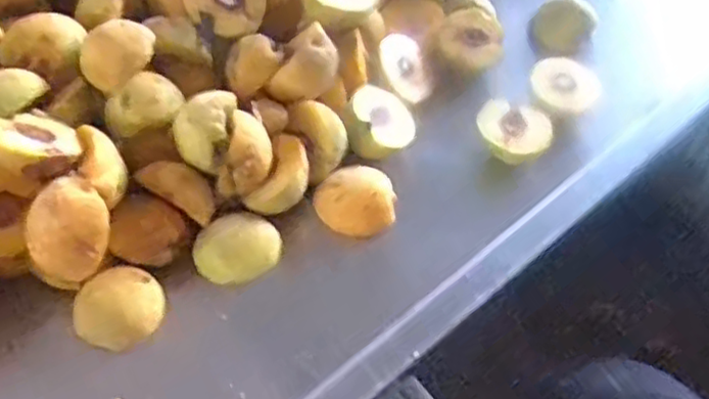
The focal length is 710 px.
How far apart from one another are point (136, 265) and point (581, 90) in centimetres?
37.7

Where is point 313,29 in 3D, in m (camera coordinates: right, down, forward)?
(-0.032, -0.130, 0.543)

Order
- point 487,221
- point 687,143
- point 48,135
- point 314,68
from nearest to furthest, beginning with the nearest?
point 48,135
point 314,68
point 487,221
point 687,143

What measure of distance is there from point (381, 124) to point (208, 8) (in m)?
0.16

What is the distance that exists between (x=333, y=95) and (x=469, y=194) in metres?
0.14

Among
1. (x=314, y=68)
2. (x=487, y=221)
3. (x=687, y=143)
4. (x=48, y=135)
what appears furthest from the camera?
(x=687, y=143)

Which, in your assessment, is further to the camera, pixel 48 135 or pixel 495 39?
pixel 495 39

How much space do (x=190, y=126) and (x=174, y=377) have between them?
0.541ft

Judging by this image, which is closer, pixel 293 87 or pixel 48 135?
pixel 48 135

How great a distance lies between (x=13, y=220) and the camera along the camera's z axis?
46.2 cm

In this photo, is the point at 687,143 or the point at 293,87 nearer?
the point at 293,87

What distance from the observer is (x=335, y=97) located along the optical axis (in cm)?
56.4

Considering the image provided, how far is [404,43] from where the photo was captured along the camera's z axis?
0.60m

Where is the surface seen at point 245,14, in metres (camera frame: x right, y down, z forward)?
(-0.084, -0.142, 0.545)

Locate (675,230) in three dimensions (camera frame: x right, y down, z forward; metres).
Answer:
(0.420, 0.041, 0.928)

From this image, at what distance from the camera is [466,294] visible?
44.1cm

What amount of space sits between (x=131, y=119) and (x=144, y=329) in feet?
0.48

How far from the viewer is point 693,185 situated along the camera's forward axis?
2.868 feet

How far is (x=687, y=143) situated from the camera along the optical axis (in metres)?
0.85

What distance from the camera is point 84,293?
0.47m

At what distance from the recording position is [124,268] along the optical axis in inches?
18.59

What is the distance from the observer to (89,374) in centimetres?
44.9

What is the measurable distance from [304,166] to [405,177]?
0.356ft
